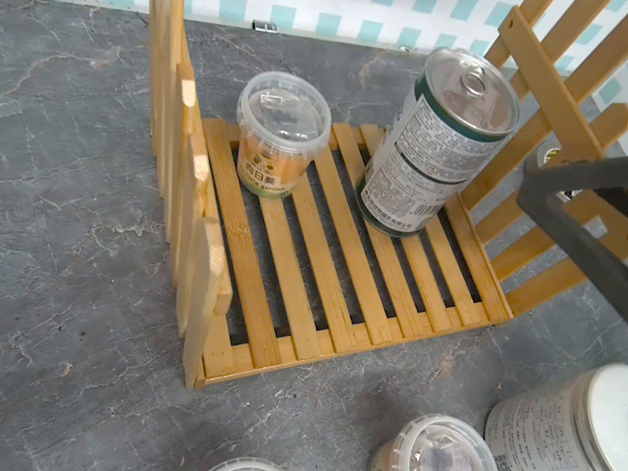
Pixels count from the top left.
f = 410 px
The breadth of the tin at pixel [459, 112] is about 7.0 cm.
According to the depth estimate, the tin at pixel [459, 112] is 26.7 cm from the camera.
